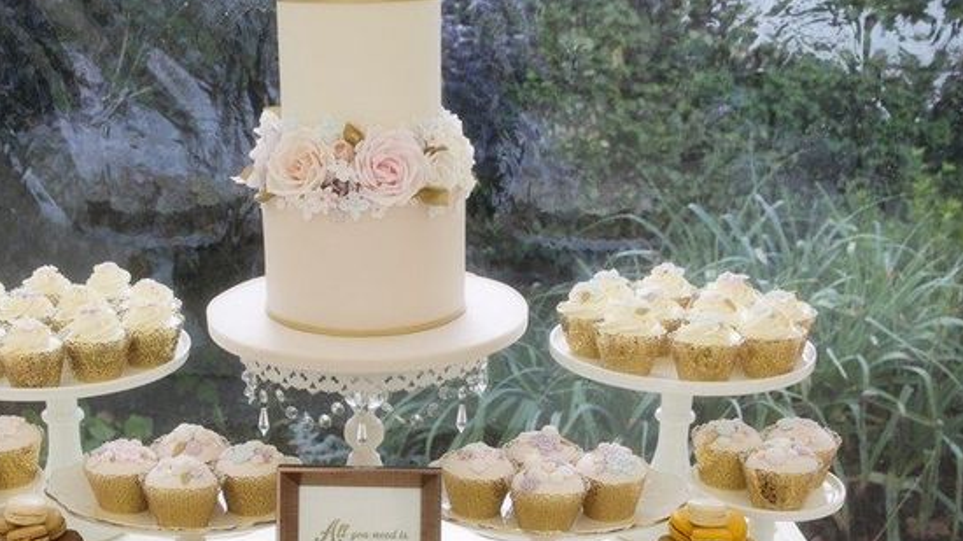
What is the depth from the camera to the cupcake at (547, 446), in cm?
239.1
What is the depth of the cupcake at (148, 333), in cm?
260.4
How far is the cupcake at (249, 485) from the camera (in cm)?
232.2
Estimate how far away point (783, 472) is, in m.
2.412
